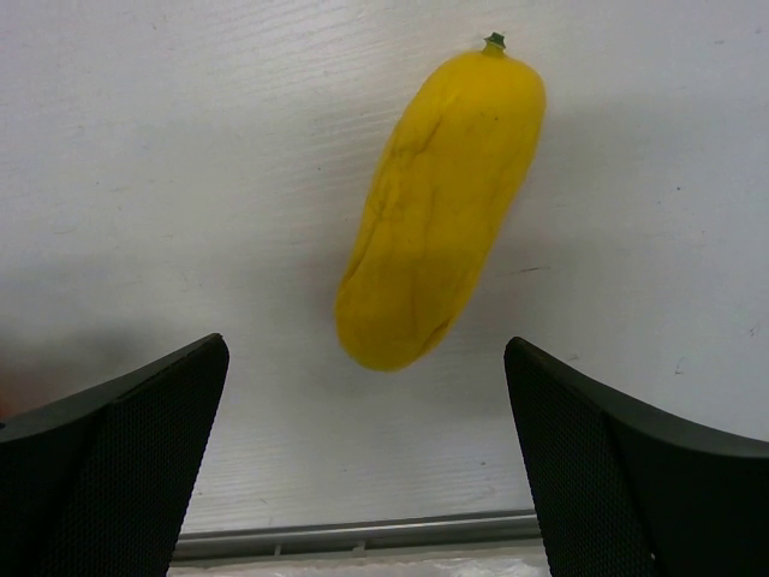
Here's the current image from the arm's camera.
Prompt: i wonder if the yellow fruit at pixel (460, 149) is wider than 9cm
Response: no

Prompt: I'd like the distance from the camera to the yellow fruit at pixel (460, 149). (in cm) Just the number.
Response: 13.6

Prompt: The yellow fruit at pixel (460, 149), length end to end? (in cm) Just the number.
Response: 11.6

